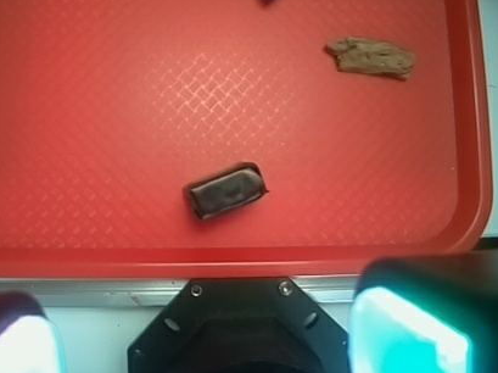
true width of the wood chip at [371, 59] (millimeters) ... 26
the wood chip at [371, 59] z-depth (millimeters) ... 292
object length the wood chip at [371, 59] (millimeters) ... 65
